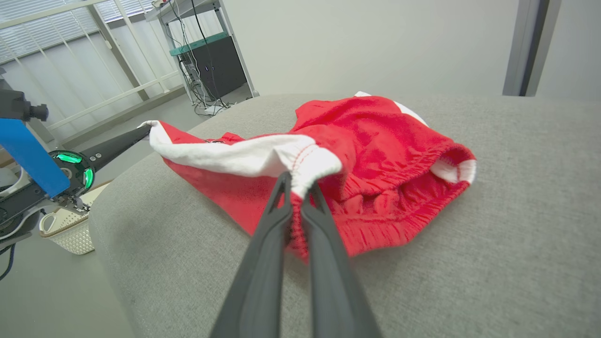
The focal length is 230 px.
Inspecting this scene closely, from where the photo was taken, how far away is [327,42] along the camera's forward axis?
74.5cm

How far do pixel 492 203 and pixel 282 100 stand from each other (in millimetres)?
446

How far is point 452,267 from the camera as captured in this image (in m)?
0.145

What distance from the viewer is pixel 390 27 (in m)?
0.609

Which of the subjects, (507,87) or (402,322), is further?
(507,87)

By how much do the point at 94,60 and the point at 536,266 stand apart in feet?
9.127

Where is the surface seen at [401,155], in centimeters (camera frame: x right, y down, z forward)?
(9.6, -1.1, 21.5)

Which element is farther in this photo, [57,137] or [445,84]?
[57,137]

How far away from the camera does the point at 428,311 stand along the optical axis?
13.1 cm

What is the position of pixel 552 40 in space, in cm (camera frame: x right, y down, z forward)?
(51.3, -25.4, 43.3)

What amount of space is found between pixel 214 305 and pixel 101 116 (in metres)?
2.542

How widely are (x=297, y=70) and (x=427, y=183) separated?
802 millimetres

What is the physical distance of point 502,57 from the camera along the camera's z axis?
0.500 metres

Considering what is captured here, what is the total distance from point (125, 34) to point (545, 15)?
2706 mm

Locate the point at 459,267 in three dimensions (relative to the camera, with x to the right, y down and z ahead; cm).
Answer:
(10.2, 6.4, 14.3)

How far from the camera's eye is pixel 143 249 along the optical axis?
0.242 m

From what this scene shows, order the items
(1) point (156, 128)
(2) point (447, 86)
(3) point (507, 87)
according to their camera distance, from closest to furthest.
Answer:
1. (1) point (156, 128)
2. (3) point (507, 87)
3. (2) point (447, 86)

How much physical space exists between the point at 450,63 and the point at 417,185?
0.546m

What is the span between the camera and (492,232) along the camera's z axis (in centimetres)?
15.5

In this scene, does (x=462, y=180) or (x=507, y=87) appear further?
(x=507, y=87)

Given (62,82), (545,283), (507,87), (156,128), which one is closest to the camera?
(545,283)

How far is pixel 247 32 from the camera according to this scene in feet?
3.060

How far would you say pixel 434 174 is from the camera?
0.193 meters
